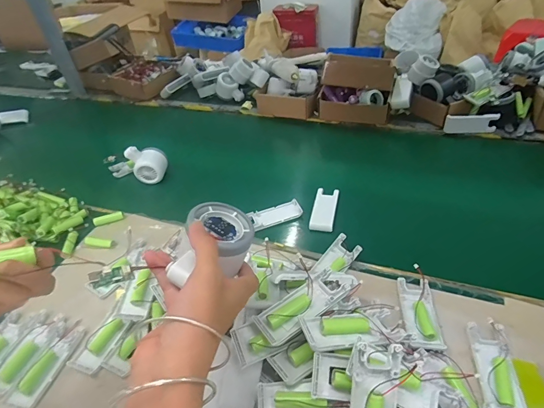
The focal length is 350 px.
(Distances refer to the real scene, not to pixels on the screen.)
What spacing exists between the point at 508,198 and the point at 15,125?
1326mm

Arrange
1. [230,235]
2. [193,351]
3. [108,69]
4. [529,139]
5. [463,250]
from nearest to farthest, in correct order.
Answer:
[193,351], [230,235], [529,139], [463,250], [108,69]

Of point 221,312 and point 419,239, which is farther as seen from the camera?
point 419,239

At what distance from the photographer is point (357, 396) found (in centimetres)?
30.3

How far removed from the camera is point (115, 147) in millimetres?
1192

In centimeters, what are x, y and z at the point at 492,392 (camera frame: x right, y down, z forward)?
(23.1, 19.7, 36.2)

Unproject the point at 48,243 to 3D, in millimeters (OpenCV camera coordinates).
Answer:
(-378, 67, 606)

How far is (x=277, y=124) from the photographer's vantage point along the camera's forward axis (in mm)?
942

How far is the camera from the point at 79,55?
112.3cm

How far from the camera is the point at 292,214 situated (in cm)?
62.5

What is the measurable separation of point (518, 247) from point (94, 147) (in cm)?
124.5

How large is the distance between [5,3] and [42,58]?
2.474ft

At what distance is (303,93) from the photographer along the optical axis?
90.3 centimetres

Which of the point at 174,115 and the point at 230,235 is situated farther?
the point at 174,115

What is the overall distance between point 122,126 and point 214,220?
99.4 cm

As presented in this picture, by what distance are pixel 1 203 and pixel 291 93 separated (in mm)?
664

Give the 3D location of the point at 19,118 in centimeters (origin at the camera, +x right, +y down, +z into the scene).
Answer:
(-73.7, -25.1, 105.0)

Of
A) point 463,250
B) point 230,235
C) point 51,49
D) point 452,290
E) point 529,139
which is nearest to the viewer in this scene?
point 230,235

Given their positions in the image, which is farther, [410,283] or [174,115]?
[174,115]

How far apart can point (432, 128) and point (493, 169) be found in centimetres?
16.2

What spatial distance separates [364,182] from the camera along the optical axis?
953 mm

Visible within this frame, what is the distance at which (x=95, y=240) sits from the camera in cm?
59.3

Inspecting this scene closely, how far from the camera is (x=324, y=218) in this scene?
0.603m
